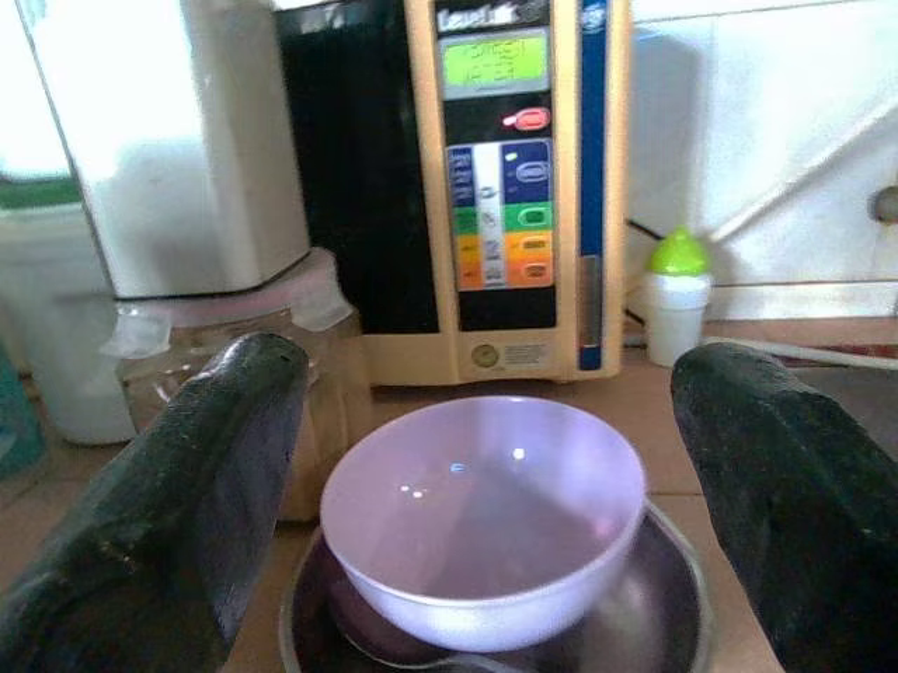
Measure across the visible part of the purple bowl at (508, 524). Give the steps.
Physical size ≈ 13.1 cm
Opposite edges: (323, 524), (639, 524)
Size in pixels = 639 − 323 = 316 px
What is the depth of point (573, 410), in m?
0.303
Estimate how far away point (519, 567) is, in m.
0.279
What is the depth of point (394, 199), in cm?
39.4
